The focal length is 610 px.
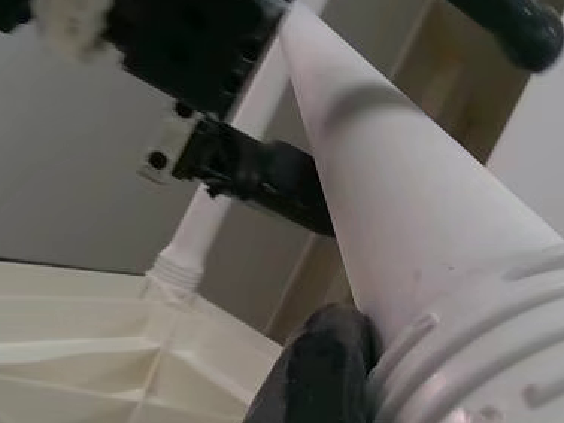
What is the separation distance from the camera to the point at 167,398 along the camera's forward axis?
38.6 cm

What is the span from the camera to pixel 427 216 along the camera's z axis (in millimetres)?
99

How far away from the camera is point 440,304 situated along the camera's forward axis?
7.4 cm

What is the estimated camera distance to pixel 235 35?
133 millimetres

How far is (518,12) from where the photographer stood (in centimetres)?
13.6

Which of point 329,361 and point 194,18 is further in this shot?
point 194,18

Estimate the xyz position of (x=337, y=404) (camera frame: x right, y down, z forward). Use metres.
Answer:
(0.006, 0.021, 0.063)

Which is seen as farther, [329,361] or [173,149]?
[173,149]

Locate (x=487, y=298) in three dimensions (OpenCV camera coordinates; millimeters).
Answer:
(24, 10, 68)

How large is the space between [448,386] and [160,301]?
533 mm

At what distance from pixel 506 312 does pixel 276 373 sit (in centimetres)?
2.8

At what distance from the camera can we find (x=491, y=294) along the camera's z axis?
6.9 cm

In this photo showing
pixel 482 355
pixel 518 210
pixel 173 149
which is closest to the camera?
pixel 482 355

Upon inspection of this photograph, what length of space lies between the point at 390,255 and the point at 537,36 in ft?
0.24

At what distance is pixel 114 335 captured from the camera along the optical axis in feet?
1.49

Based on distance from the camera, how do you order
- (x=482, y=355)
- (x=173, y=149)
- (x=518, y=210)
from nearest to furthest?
(x=482, y=355) < (x=518, y=210) < (x=173, y=149)

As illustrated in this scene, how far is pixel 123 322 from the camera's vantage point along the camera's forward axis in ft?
1.56

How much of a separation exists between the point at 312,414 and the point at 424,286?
0.03m

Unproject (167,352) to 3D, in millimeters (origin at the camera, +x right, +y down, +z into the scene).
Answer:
(-82, 102, 436)

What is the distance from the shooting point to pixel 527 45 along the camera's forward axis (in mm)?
138

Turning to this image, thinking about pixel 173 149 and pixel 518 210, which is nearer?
pixel 518 210

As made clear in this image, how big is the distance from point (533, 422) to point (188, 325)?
0.51m

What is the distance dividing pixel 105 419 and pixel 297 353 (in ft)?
0.94
